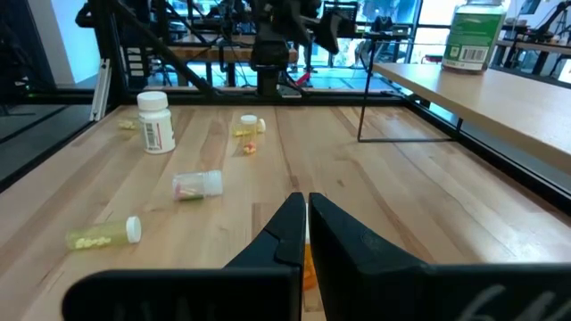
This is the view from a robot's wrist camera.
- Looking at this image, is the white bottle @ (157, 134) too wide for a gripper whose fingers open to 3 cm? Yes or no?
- yes
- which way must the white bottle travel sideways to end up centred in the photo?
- right
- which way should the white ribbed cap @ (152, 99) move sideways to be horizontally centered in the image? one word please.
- right
